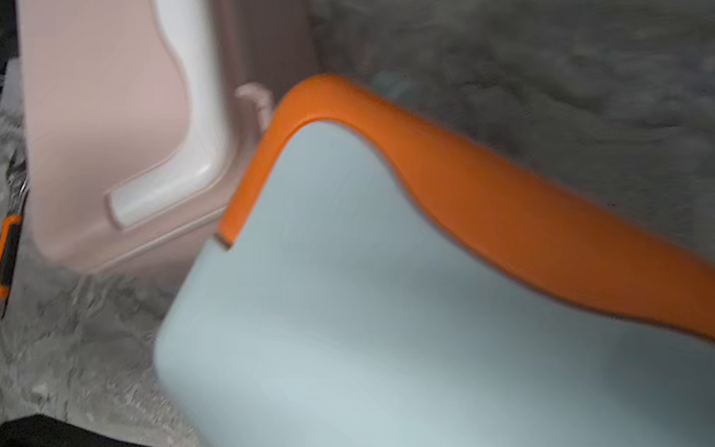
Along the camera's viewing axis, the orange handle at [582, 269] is 0.16 meters out.
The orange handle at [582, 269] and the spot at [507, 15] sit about 0.23 meters from each other.
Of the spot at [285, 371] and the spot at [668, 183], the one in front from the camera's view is the spot at [285, 371].
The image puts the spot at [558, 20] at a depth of 0.32 meters.
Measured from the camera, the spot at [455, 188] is 0.17 meters away.
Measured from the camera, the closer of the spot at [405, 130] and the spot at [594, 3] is the spot at [405, 130].
